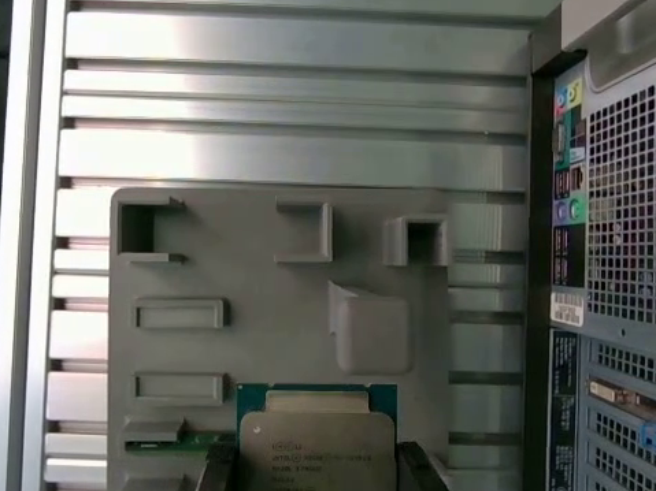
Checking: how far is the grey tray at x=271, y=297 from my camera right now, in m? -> approx. 0.346 m
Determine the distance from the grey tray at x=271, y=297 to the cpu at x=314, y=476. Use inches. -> approx. 8.2 in
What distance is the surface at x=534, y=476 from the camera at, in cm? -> approx. 34.5 cm
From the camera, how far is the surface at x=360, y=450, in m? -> approx. 0.144 m
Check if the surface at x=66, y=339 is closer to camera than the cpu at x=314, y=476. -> no
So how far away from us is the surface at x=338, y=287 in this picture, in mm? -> approx. 316 mm
